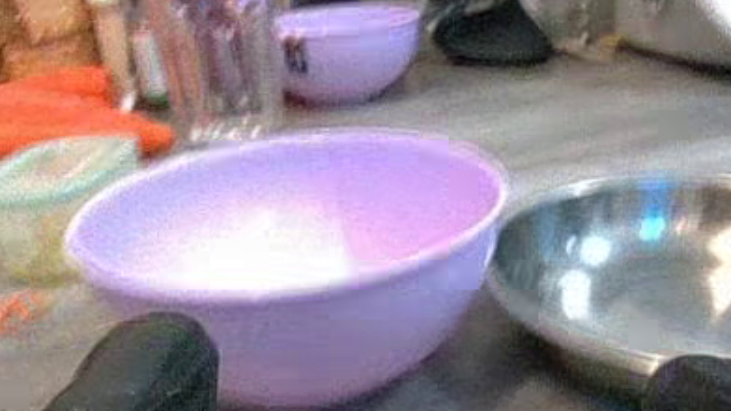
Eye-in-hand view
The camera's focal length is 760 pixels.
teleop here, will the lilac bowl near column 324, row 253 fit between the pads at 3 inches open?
no
